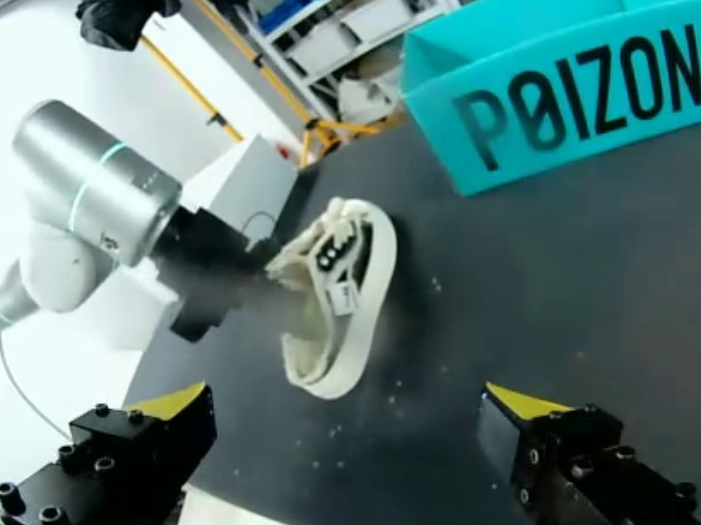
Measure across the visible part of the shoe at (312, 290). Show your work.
Actual size ≈ 12.3 cm
Opposite edges: (271, 278), (379, 310)
Size in pixels = √((379 − 271)² + (310 − 278)²) = 113 px
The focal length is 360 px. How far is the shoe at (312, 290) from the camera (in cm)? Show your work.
Depth = focal length × actual size / size in pixels = 360 × 12.3 / 113 = 39.2 cm
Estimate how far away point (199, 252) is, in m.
0.297
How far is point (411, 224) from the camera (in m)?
0.464
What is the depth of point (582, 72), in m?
0.267
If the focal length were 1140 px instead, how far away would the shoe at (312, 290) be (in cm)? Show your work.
Depth = focal length × actual size / size in pixels = 1140 × 12.3 / 113 = 124.1 cm
